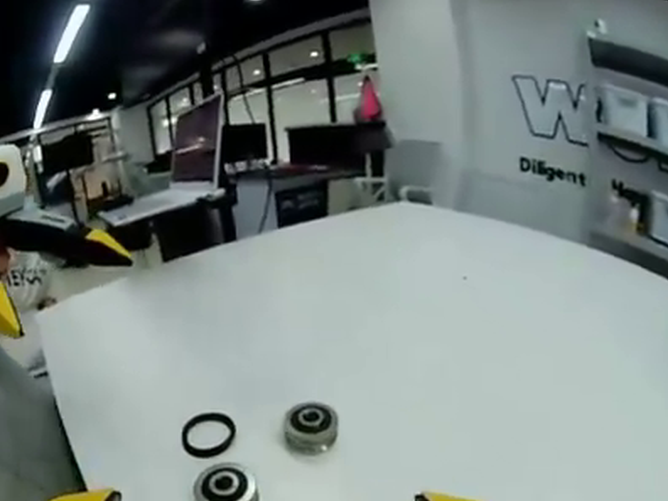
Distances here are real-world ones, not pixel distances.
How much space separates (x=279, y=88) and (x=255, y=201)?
6.921ft

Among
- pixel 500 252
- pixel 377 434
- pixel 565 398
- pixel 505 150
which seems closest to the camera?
pixel 377 434

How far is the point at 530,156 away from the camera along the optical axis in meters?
1.840

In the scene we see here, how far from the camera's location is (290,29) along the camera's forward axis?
312.2 centimetres

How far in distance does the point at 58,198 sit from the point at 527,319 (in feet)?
10.707

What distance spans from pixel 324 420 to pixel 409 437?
0.070 metres

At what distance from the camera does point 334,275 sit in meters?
0.552

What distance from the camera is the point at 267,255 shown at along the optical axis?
63.9 cm

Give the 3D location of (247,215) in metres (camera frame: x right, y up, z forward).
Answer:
(-0.473, 0.203, 1.940)

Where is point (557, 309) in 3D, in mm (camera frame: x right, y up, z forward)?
(348, -69, 469)

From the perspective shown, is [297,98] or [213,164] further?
[297,98]

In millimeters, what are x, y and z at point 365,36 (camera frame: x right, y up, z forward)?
(363, 1937, 2804)

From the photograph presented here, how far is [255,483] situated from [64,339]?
1.152 feet

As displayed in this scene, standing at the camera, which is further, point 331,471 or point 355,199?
point 355,199

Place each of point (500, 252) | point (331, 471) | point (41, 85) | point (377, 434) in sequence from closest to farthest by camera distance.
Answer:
point (331, 471)
point (377, 434)
point (500, 252)
point (41, 85)

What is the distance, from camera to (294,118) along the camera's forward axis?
345.0cm

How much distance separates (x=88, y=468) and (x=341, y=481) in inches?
7.72

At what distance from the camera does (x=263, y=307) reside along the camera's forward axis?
1.464 ft

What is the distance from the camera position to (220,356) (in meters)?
0.343

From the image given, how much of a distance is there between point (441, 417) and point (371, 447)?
71 millimetres

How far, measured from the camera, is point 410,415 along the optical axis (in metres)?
0.272

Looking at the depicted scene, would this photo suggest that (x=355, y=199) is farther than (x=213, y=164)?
Yes

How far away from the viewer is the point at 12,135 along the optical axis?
277.1cm
